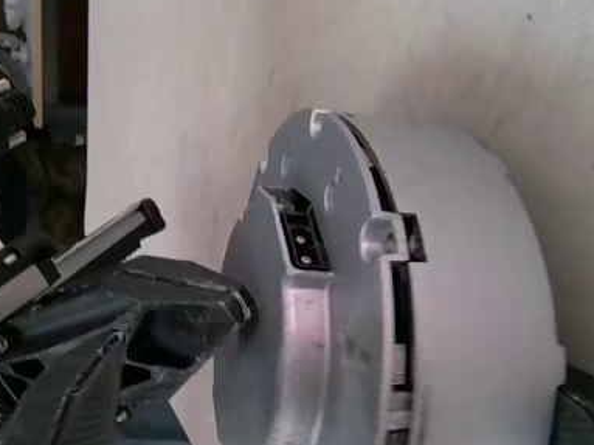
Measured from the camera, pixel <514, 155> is 11.3 centimetres away.
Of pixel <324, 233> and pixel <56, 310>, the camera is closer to pixel <324, 233>.
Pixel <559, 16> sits 10.6 centimetres from the camera.
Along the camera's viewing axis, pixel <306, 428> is 10.0 centimetres out.
